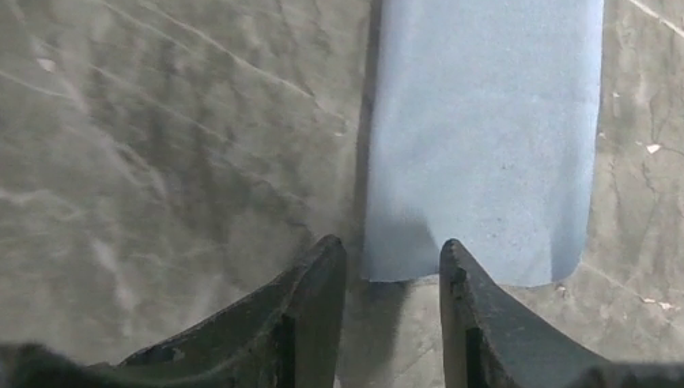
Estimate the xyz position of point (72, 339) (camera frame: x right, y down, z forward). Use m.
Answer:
(-0.063, 0.034, 0.147)

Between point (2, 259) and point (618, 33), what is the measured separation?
0.567ft

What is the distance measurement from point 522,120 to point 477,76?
0.060ft

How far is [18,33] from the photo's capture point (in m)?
0.141

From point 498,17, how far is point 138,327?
0.124m

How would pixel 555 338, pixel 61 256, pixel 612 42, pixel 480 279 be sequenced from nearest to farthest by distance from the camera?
pixel 555 338 → pixel 480 279 → pixel 61 256 → pixel 612 42

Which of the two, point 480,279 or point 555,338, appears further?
point 480,279

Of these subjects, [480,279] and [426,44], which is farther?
[426,44]

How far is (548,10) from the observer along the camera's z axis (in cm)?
16.1

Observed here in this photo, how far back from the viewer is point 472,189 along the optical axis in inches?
6.33

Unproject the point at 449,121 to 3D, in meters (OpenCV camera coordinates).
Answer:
(0.030, -0.020, 0.158)

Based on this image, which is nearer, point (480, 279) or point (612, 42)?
point (480, 279)

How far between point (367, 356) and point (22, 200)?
0.300ft

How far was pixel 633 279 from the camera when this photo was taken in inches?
6.74

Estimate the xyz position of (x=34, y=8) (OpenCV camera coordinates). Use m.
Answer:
(-0.069, -0.042, 0.141)

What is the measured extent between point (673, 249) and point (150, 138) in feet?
0.508

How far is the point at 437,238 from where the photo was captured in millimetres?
160

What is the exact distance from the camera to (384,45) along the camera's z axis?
0.154 m

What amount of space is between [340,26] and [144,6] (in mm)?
47

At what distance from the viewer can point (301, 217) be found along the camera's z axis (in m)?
0.154

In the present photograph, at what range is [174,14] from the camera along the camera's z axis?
5.75 inches

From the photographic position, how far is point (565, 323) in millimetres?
169

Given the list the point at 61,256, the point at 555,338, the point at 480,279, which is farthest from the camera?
the point at 61,256
